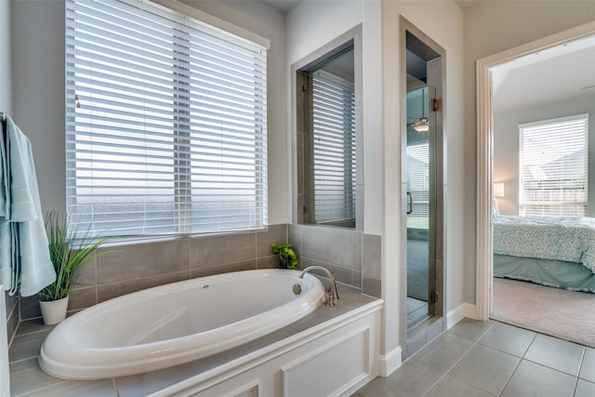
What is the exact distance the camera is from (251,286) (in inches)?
80.4

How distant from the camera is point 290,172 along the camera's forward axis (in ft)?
8.20

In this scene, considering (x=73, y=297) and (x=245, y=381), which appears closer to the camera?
(x=245, y=381)

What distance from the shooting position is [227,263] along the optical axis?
7.06 ft

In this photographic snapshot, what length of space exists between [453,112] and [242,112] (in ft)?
6.11

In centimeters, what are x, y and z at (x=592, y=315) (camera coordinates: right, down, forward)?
(268, 107, 241)

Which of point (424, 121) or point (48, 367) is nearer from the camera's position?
point (48, 367)

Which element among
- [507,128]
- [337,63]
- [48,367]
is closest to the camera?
[48,367]

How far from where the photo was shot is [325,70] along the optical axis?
2.33 metres

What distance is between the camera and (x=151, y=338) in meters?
1.58

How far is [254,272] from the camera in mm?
2109

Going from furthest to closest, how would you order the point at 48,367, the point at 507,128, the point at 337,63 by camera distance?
the point at 507,128 → the point at 337,63 → the point at 48,367

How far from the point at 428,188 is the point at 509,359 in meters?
1.31

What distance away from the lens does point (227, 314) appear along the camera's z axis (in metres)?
1.92

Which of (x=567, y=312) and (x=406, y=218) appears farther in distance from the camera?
(x=567, y=312)

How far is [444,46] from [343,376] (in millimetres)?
2598

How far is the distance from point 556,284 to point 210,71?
4.40 metres

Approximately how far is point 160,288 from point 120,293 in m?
0.24

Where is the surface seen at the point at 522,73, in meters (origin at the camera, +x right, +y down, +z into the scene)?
(3.28, -1.82, 3.88)

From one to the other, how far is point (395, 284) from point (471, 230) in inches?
48.0

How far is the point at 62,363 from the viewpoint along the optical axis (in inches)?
38.3

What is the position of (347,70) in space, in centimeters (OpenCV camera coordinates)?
(40, -103, 213)

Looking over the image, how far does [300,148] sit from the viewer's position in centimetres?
245
